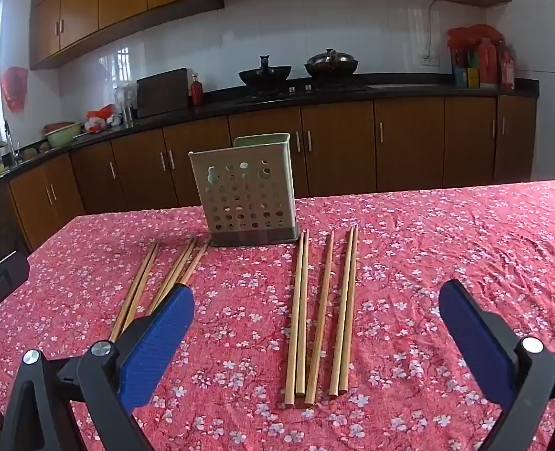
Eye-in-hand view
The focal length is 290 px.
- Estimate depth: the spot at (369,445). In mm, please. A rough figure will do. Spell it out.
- one hundred fifty-five millimetres
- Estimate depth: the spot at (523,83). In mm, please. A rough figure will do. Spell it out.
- one thousand two hundred sixty-two millimetres
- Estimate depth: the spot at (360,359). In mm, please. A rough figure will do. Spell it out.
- two hundred twenty-six millimetres
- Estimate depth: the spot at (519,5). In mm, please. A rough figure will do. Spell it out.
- one thousand twenty-seven millimetres
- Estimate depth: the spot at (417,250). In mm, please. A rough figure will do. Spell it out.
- three hundred fifty-five millimetres
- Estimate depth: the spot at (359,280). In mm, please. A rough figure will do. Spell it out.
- three hundred twenty-three millimetres
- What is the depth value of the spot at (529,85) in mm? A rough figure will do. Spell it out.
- one thousand two hundred eighteen millimetres
